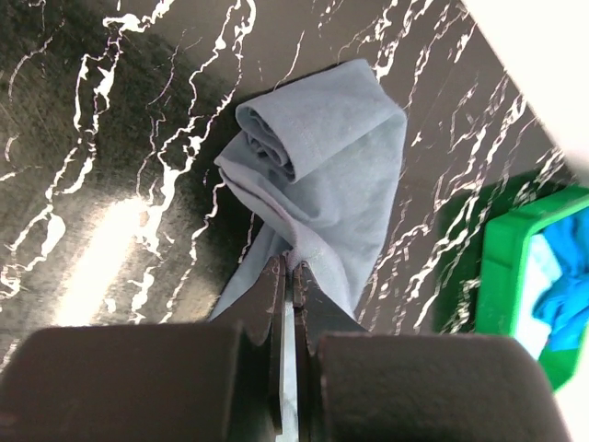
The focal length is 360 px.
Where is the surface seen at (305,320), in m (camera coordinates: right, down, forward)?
(0.002, 0.023, 0.084)

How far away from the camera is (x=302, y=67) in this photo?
280 millimetres

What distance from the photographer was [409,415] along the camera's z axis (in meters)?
0.029

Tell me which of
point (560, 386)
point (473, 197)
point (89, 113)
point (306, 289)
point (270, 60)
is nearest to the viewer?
point (306, 289)

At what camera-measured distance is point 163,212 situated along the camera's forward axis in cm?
25.8

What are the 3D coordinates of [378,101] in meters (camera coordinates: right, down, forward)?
(0.056, -0.084, 0.244)

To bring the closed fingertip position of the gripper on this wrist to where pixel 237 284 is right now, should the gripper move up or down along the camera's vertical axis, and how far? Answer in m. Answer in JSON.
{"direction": "down", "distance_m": 0.031}

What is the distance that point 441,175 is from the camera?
398mm

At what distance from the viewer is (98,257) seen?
0.245 m

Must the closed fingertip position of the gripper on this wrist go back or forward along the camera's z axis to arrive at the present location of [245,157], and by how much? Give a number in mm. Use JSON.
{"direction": "forward", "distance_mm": 91}

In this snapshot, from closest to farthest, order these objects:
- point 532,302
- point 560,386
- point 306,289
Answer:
point 306,289 → point 532,302 → point 560,386

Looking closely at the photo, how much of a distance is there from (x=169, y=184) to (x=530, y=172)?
480 mm

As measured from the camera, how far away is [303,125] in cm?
22.5

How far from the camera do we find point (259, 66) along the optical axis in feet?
0.864

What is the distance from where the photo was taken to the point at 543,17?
0.319 meters

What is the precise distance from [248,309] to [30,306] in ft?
0.713

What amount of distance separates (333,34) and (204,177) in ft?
0.504

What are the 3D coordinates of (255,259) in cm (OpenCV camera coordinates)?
(-3.3, 2.9, 29.6)

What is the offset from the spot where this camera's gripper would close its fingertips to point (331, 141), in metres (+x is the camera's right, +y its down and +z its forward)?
(0.025, -0.072, 0.080)

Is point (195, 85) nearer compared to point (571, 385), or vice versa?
point (195, 85)

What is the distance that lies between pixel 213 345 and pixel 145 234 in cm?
24.5

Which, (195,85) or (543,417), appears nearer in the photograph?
(543,417)

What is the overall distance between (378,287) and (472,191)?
6.69 inches

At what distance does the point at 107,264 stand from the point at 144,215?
43 millimetres

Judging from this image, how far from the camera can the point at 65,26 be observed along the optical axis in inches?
7.93

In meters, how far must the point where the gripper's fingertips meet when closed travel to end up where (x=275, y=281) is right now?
0.035
